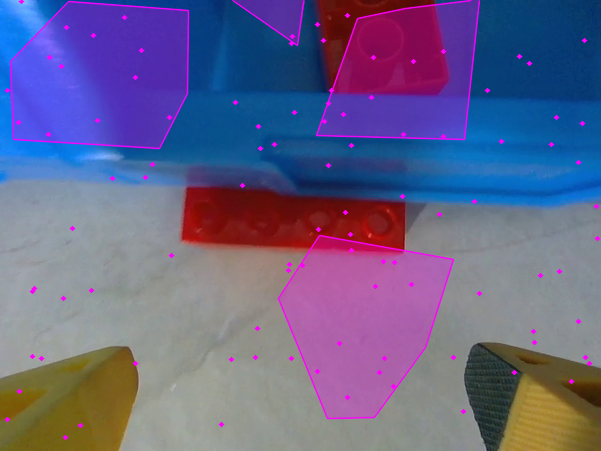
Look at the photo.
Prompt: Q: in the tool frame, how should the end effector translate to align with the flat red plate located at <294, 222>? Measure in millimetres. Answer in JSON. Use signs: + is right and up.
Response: {"right_mm": -2, "up_mm": 28}

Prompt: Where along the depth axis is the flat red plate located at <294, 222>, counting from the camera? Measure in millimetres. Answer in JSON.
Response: {"estimate_mm": 102}

